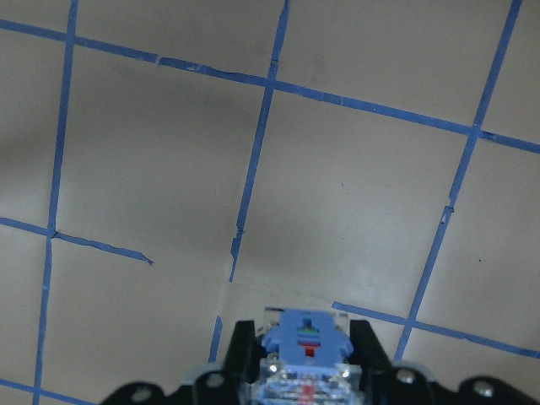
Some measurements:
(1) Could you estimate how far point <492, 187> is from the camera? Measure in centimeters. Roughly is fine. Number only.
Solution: 46
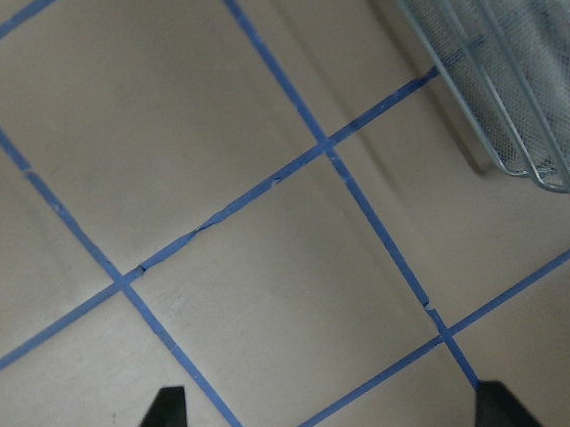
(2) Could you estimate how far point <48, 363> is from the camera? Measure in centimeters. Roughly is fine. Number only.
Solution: 47
